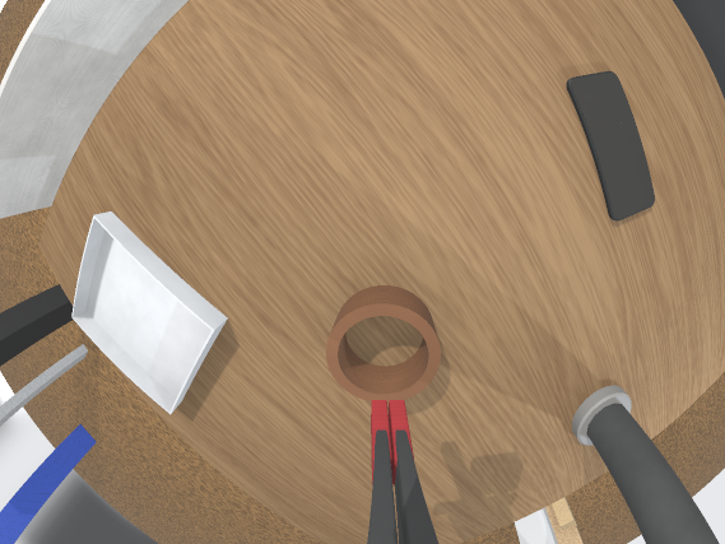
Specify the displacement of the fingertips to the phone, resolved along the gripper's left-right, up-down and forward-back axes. 8.9 inches right, 6.6 inches up, 5.2 inches forward.
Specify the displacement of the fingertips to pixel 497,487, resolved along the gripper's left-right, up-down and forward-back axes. 7.0 inches right, 11.3 inches down, 6.0 inches forward.
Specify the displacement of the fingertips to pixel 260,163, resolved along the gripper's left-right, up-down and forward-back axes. 4.1 inches left, 5.1 inches up, 6.5 inches forward.
